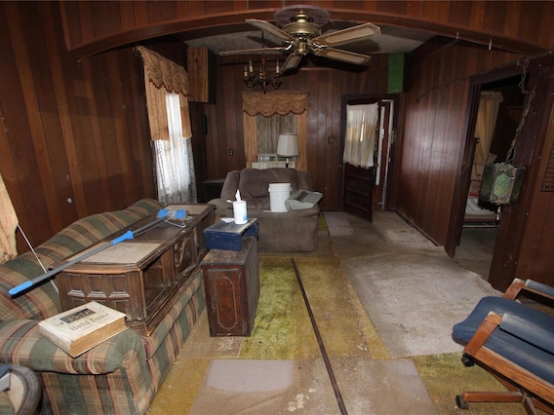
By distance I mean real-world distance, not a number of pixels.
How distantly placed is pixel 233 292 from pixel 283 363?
61 centimetres

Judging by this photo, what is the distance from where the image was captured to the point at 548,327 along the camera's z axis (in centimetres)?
171

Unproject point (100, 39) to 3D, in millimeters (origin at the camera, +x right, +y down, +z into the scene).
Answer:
(-1287, -1236, 2230)

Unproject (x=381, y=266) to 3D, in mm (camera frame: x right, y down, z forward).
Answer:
(1272, 712, 3508)

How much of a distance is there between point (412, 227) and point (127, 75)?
456 centimetres

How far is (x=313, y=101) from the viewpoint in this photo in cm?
564

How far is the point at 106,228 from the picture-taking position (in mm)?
2393

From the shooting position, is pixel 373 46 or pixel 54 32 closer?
pixel 54 32

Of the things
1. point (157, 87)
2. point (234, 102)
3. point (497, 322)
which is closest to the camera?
point (497, 322)

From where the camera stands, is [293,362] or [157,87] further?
[157,87]

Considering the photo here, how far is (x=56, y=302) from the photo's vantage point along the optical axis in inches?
74.3

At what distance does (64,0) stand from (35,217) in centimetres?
157

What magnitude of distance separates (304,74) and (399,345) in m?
4.89

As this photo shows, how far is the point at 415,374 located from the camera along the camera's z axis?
6.40 feet

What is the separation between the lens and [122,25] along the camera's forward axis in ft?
7.07

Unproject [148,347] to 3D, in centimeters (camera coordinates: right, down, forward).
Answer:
(-75, 82, 177)

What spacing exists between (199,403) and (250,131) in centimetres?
481

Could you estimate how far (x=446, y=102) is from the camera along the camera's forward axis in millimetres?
3897

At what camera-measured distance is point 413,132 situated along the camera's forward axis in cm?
503

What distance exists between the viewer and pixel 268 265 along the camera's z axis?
3601 millimetres

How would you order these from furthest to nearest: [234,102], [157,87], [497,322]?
[234,102] → [157,87] → [497,322]

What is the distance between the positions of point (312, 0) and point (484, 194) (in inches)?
88.8

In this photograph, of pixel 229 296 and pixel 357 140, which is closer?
pixel 229 296
